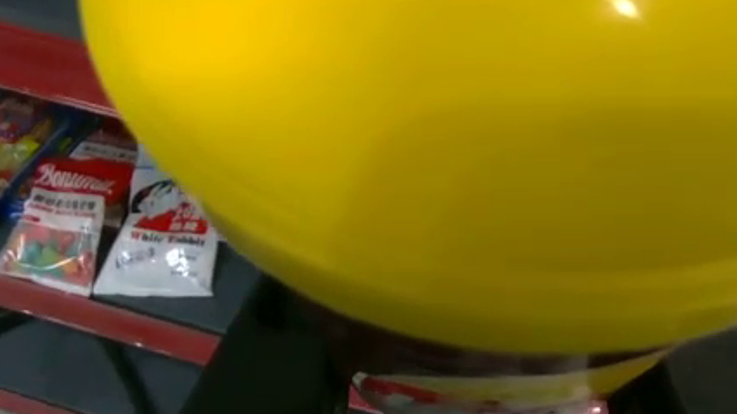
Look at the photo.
Point (75, 64) and point (70, 362) differ in depth, and the closer of them is point (75, 64).
distance from point (42, 238) to point (44, 220) is roughly 2.2 centimetres
In camera coordinates, point (44, 220) has a depth of 73.4 centimetres.
Measured from the camera, point (42, 238) is 72.9 centimetres away.
Point (39, 222) appears at a camera distance of 73.5 centimetres.
The distance separating point (150, 208) and point (75, 64) is roughly 40.6 centimetres.
A string stretched from point (113, 205) to point (39, 222) would measure 8.9 centimetres.
